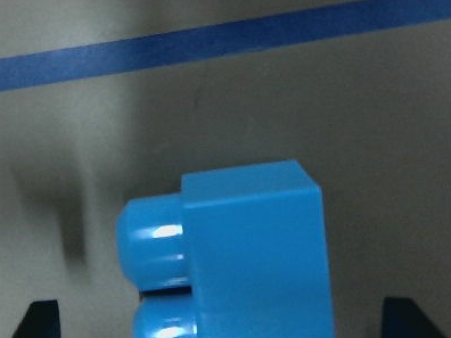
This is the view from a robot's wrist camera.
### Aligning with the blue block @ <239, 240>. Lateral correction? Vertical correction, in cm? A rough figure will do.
0 centimeters to the right and 3 centimeters up

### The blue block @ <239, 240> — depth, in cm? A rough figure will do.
14 centimeters

